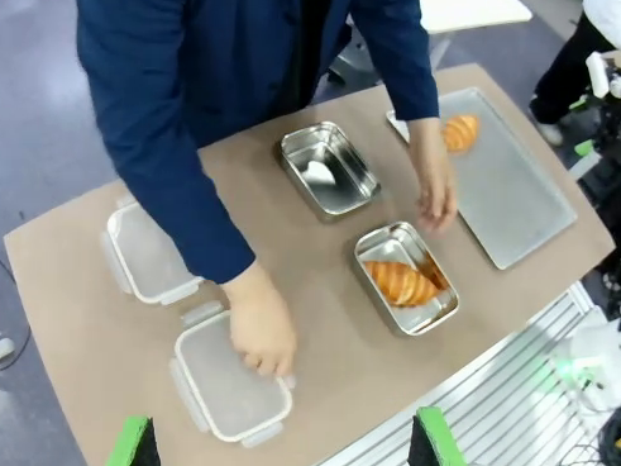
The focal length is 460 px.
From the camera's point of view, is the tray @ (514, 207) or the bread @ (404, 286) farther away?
tray
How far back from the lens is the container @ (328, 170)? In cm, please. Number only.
85.4
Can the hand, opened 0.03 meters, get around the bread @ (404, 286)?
no
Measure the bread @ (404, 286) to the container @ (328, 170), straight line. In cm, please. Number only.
27.6
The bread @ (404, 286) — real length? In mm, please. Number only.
103
